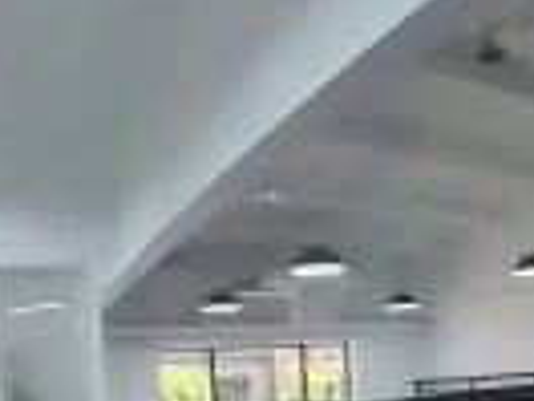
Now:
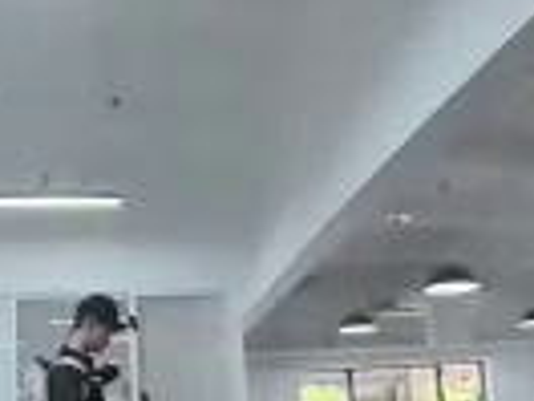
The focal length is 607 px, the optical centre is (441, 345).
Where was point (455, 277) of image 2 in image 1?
[321, 259]
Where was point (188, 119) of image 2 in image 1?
[53, 83]
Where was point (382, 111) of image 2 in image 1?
[255, 91]
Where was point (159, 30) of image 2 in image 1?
out of view
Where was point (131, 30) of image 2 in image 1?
out of view
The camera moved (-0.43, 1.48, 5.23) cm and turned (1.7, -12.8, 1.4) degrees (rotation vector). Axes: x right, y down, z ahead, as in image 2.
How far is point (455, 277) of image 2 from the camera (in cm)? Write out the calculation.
Same point in image 1: (321, 259)
Lens distortion: small
Corrected for the turn = (321, 259) rotated by (-1.7, 12.8, -1.4) degrees = (457, 280)
Shift in y = 280 - 277 = 3 px, too small to triangulate
Depth by eye: about 562.2 cm
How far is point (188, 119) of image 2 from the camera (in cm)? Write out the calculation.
Same point in image 1: (53, 83)
Lens distortion: too large to triangulate
Depth by eye: about 481.9 cm
